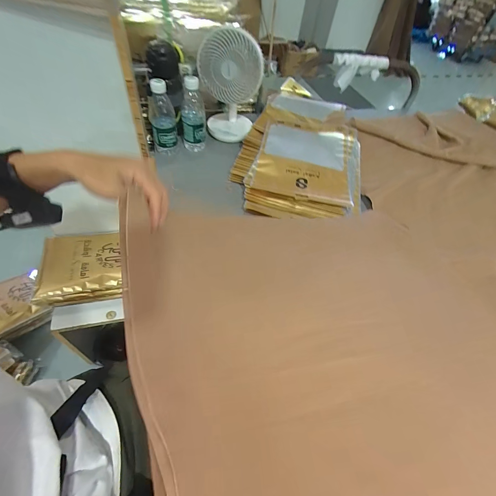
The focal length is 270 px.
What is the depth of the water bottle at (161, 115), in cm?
67.5
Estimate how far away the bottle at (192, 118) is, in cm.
70.1
